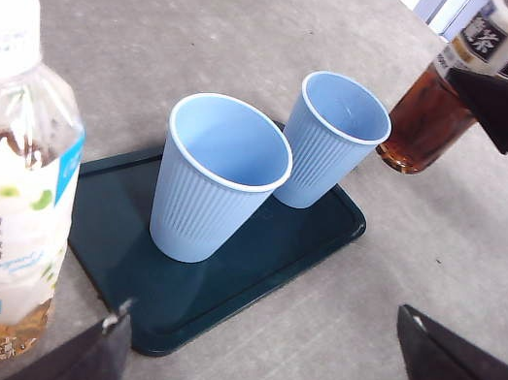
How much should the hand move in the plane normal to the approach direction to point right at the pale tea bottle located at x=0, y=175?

left 84 millimetres, then up 33 millimetres

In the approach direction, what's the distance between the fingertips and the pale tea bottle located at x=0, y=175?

about 31 millimetres

